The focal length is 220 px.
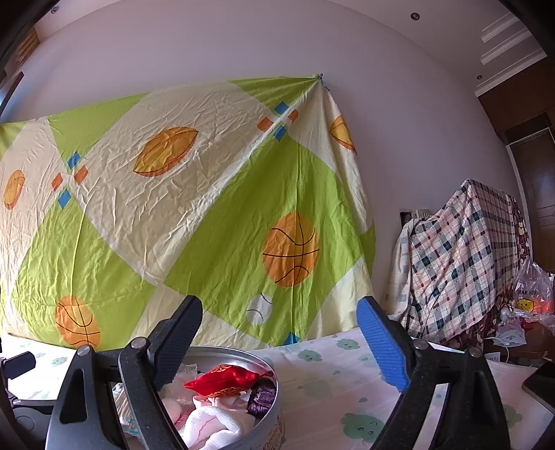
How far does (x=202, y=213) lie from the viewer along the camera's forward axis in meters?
0.429

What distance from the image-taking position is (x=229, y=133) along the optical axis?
0.481 m

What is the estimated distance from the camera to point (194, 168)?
444 millimetres

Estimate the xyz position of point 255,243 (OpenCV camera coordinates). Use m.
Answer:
(-0.049, 0.041, 0.477)

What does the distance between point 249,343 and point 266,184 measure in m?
0.369

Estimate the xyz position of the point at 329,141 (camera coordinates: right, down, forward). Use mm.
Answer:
(143, -231, 556)

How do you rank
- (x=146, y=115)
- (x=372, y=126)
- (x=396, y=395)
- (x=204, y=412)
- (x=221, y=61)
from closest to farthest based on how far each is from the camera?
1. (x=204, y=412)
2. (x=396, y=395)
3. (x=146, y=115)
4. (x=221, y=61)
5. (x=372, y=126)

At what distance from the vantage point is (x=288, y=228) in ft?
1.606

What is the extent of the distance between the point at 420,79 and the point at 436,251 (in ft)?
3.350

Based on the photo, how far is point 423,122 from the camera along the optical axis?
0.755 meters

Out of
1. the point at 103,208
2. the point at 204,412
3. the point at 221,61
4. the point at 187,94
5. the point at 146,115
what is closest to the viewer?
the point at 204,412

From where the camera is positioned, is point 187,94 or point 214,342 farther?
point 187,94

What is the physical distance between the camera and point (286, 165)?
0.523 m

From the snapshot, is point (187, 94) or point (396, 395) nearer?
point (396, 395)

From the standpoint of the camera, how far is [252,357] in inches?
10.76

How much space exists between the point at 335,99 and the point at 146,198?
0.628 meters

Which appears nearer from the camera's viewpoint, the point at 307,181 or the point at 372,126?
the point at 307,181

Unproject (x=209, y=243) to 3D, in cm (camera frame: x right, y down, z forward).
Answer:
(-14.4, 3.8, 44.1)

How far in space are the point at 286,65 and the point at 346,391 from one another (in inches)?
33.91

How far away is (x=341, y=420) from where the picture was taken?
0.173 metres

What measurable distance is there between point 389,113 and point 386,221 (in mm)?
449

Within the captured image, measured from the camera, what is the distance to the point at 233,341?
1.397 ft

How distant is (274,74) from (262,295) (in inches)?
25.29
